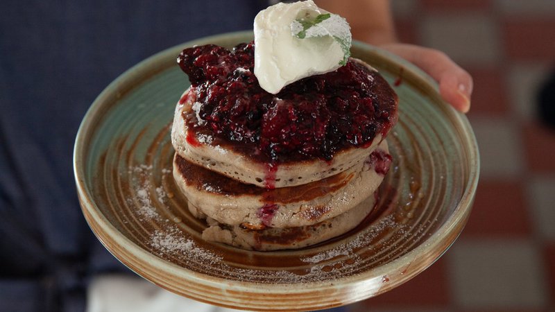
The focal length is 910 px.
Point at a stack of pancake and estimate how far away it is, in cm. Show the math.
Pixel: (273, 188)
Edge pixels: (173, 175), (375, 200)
Size in pixels = √((375 - 173)² + (200 - 175)²) = 204 px
Real size ≈ 12.0 cm
Depth = focal length · real size / size in pixels = 910 · 12.0 / 204 = 53.5 cm
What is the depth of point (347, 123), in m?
0.52
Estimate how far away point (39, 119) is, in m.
0.80
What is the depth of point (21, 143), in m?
0.80
